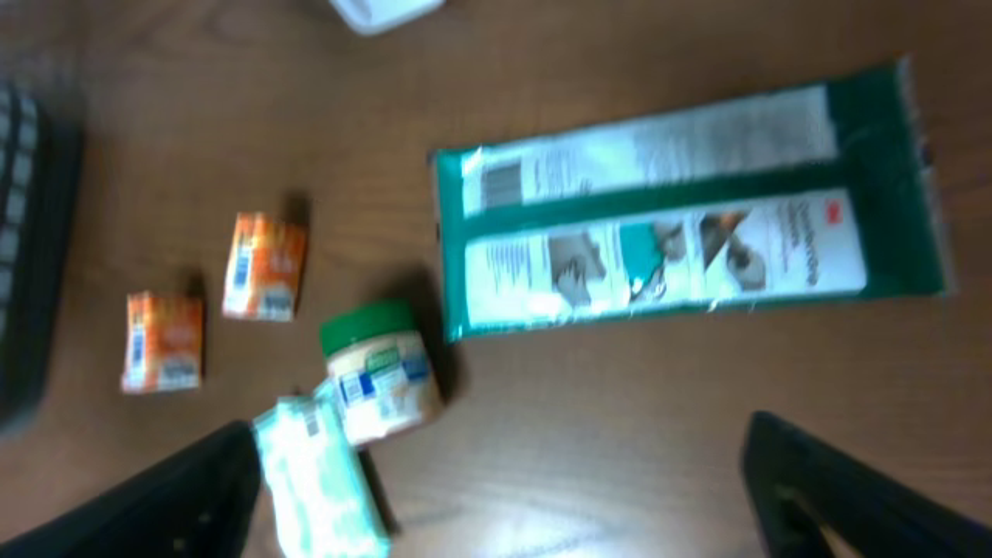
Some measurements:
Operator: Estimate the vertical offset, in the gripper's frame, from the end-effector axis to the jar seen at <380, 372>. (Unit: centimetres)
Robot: 11.5 cm down
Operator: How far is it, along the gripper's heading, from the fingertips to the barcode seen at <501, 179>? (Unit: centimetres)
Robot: 28.6 cm
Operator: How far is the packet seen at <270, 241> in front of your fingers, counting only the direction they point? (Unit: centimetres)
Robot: 28.4 cm
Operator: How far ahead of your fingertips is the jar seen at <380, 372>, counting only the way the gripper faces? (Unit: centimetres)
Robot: 19.0 cm
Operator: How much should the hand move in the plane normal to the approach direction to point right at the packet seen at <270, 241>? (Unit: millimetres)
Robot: 170 mm left; 62 mm down
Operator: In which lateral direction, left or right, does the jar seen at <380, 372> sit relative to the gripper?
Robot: left
